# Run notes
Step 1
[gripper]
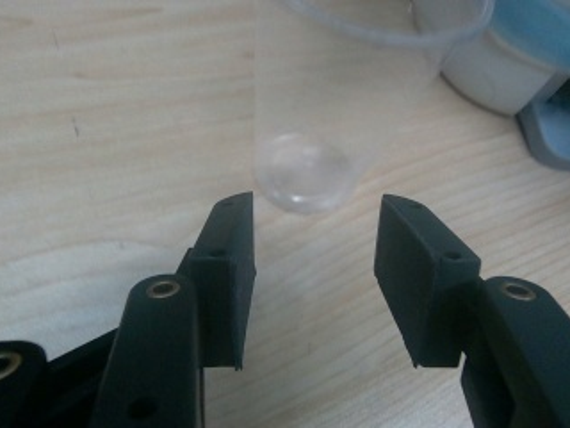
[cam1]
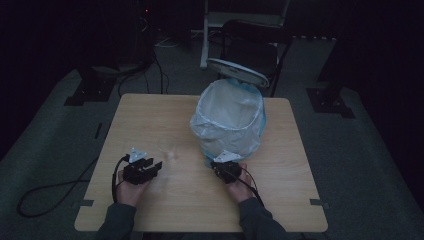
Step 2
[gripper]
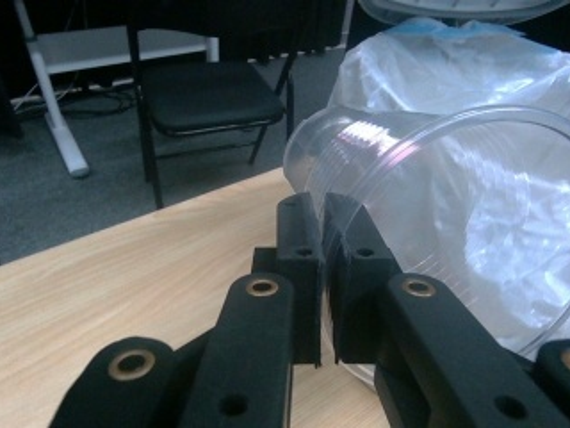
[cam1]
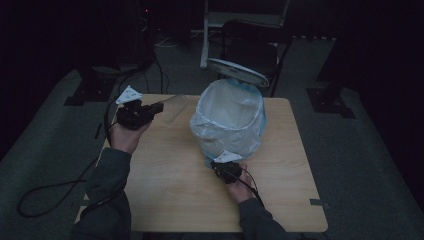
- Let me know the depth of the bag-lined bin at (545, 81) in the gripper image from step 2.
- It's about 29.8 centimetres away.
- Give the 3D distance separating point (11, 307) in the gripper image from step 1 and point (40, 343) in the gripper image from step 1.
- It's about 1.8 centimetres.
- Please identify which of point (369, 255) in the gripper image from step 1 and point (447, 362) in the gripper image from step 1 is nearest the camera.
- The nearer one is point (447, 362) in the gripper image from step 1.
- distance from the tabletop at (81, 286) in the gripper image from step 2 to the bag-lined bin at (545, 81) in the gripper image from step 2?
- It comes to 45.2 centimetres.
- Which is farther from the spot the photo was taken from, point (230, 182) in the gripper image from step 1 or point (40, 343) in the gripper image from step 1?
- It's point (230, 182) in the gripper image from step 1.
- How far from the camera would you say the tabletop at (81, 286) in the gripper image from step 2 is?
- The camera is 38.7 centimetres from the tabletop at (81, 286) in the gripper image from step 2.
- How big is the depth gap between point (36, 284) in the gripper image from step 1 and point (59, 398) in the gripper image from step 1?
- Depth difference is 7.9 centimetres.
